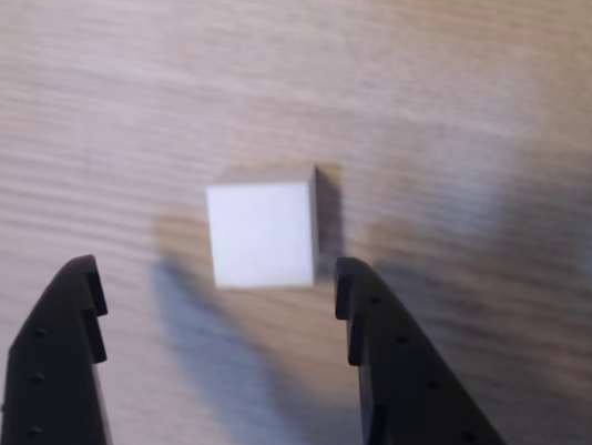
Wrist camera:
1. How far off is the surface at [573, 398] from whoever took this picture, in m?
The depth is 0.146 meters.
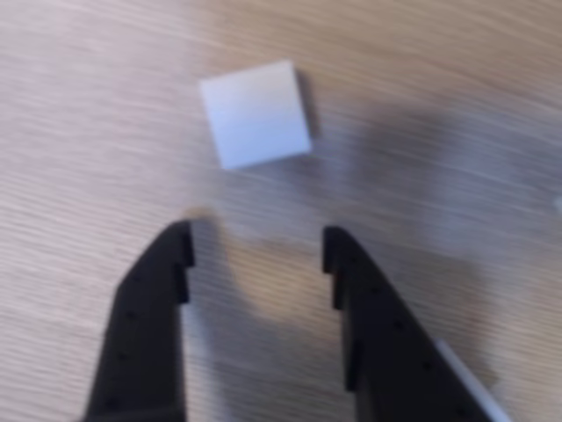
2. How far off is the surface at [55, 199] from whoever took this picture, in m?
The depth is 0.115 meters.
